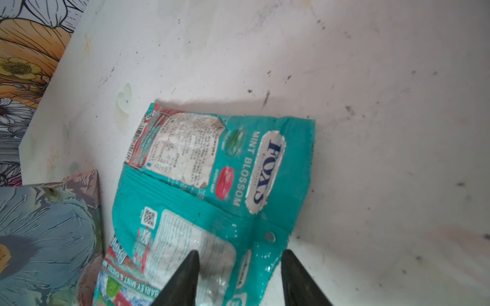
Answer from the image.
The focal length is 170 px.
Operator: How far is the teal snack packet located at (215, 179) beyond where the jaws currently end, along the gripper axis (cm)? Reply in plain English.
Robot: 1.9 centimetres ahead.
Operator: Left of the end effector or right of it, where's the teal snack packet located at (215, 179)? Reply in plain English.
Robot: Left!
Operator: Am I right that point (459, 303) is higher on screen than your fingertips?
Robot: No.
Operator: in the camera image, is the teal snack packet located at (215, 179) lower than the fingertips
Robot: No.
